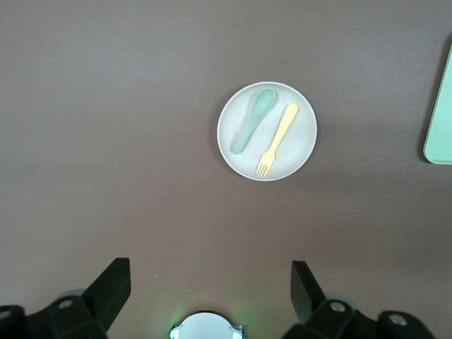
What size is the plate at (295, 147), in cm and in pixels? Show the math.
Real size ≈ 20.0 cm
Edges: (217, 131), (316, 131)
Size in the image = 316 - 217 = 99 px
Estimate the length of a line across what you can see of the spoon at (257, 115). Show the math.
Real size ≈ 14.3 cm
Edges: (238, 153), (271, 89)
Size in the image = √((271 - 238)² + (153 - 89)²) = 72 px
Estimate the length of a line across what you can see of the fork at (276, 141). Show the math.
Real size ≈ 16.1 cm
Edges: (260, 174), (295, 104)
Size in the image = √((295 - 260)² + (174 - 104)²) = 78 px
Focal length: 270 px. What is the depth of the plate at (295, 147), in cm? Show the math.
Depth = focal length · real size / size in the image = 270 · 20.0 / 99 = 54.5 cm
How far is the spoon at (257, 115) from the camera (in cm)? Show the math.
Depth = focal length · real size / size in the image = 270 · 14.3 / 72 = 53.6 cm
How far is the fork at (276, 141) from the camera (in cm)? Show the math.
Depth = focal length · real size / size in the image = 270 · 16.1 / 78 = 55.7 cm
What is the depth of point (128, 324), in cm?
71.2
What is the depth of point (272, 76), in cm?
54.0
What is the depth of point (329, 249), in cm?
64.0
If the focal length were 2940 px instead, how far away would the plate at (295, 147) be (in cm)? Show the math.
Depth = focal length · real size / size in the image = 2940 · 20.0 / 99 = 593.9 cm
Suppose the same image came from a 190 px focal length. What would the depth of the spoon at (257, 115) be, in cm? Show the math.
Depth = focal length · real size / size in the image = 190 · 14.3 / 72 = 37.7 cm
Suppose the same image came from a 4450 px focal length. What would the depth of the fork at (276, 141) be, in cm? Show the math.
Depth = focal length · real size / size in the image = 4450 · 16.1 / 78 = 918.5 cm
